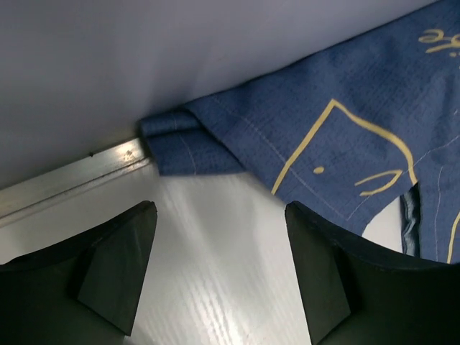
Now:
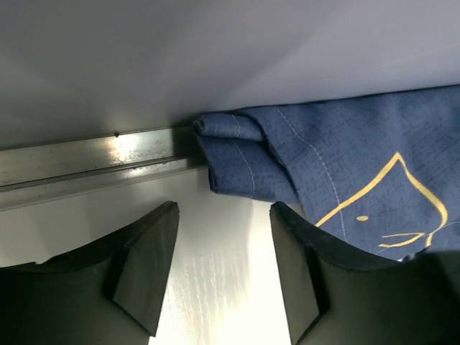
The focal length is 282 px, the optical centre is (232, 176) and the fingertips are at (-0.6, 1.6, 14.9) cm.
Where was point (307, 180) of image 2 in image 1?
[244, 147]
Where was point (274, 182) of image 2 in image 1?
[213, 155]
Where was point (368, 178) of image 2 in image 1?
[304, 130]
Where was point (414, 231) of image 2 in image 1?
[380, 169]
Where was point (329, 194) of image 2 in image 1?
[270, 155]
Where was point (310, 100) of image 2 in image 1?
[245, 80]
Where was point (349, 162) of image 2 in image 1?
[282, 121]
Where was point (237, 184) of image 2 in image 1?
[176, 163]
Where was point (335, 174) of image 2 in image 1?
[270, 135]
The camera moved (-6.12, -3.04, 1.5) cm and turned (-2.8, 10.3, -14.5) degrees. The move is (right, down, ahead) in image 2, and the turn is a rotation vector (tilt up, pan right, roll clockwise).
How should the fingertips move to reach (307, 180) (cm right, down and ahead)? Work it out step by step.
Match in image 1: (244, 147)
Lens distortion: small
With the camera's turn undone = (244, 147) rotated by (2.8, -10.3, 14.5) degrees = (202, 130)
Parallax in x = 202 − 307 = -105 px
Pixels from centre = 202 − 232 = -30 px
Depth = (focal length × move right − pixels from centre × move ahead) ÷ parallax = (282 × (-6.12) − (-30) × 1.5) ÷ (-105) = (-1725.84 − (-45)) ÷ (-105) = -1680.84 ÷ (-105) = 16.0 cm
Right of the camera = (x − centre x) × depth ÷ focal length = (307 − 232) × 16.0 ÷ 282 = 4.3 cm
Down from the camera = (y − centre y) × depth ÷ focal length = (180 − 176) × 16.0 ÷ 282 = 0.2 cm
Offset = (right, down, depth) − fingertips = (4.3, 0.2, 16.0) − (-0.6, 1.6, 14.9) = (4.9, -1.4, 1.1) cm
Between the fingers? no
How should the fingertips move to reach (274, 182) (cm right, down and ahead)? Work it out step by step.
Match in image 1: (213, 155)
Lens distortion: small
With the camera's turn undone = (213, 155) rotated by (2.8, -10.3, 14.5) degrees = (169, 130)
Parallax in x = 169 − 274 = -105 px
Pixels from centre = 169 − 232 = -63 px
Depth = (focal length × move right − pixels from centre × move ahead) ÷ parallax = (282 × (-6.12) − (-63) × 1.5) ÷ (-105) = (-1725.84 − (-94.5)) ÷ (-105) = -1631.34 ÷ (-105) = 15.5 cm
Right of the camera = (x − centre x) × depth ÷ focal length = (274 − 232) × 15.5 ÷ 282 = 2.3 cm
Down from the camera = (y − centre y) × depth ÷ focal length = (182 − 176) × 15.5 ÷ 282 = 0.3 cm
Offset = (right, down, depth) − fingertips = (2.3, 0.3, 15.5) − (-0.6, 1.6, 14.9) = (2.9, -1.3, 0.6) cm
Between the fingers? maybe
